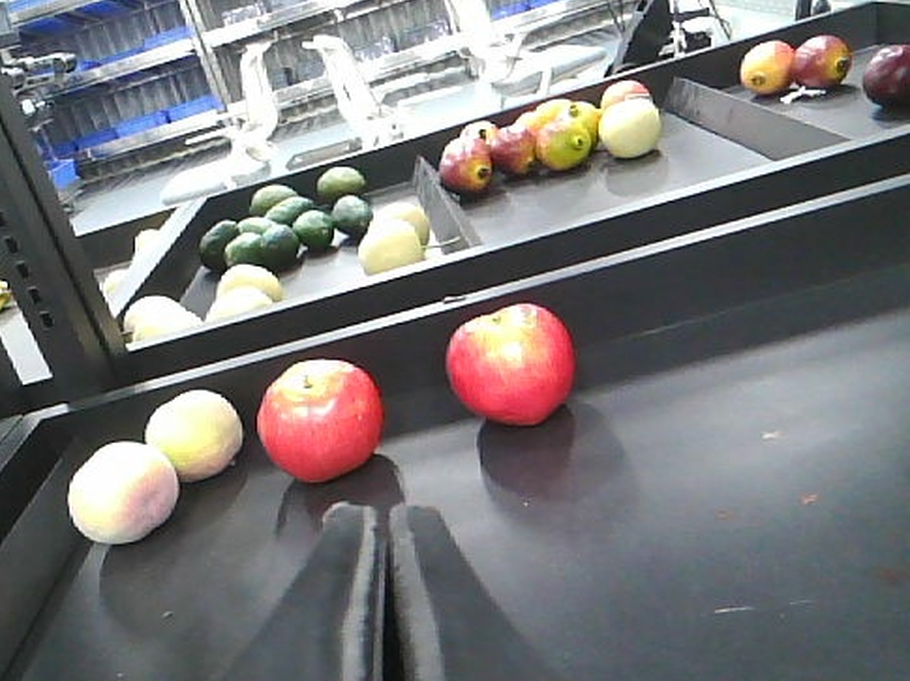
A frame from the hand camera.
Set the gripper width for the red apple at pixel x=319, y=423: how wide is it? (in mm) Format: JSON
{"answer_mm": 97}
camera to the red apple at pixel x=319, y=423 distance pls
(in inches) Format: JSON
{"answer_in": 27.3}
